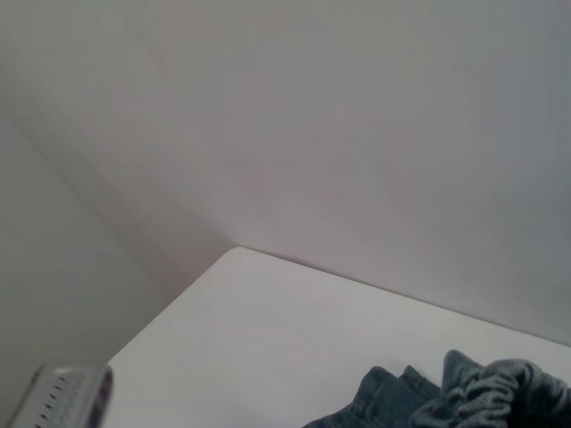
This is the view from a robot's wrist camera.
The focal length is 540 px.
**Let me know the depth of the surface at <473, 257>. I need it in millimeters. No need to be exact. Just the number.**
462

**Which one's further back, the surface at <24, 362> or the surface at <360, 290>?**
surface at <24, 362>

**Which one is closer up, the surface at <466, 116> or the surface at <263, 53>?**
surface at <466, 116>

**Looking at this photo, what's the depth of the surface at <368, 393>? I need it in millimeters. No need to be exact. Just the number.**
495

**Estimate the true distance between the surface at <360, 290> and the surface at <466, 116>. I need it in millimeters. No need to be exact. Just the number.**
329

